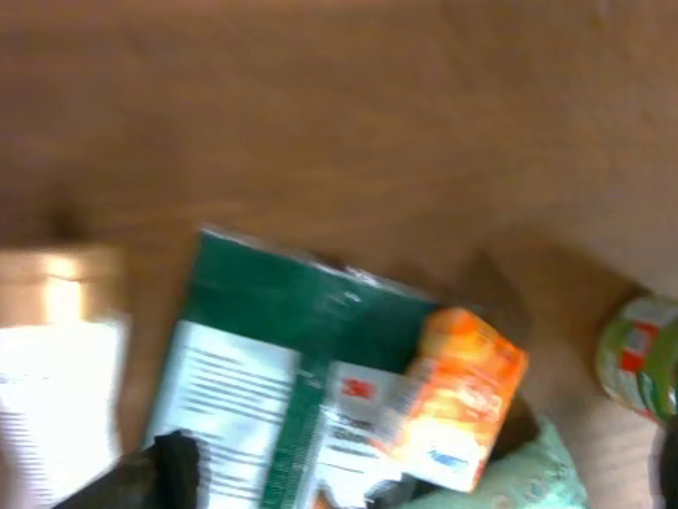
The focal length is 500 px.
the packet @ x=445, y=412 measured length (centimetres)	7.7
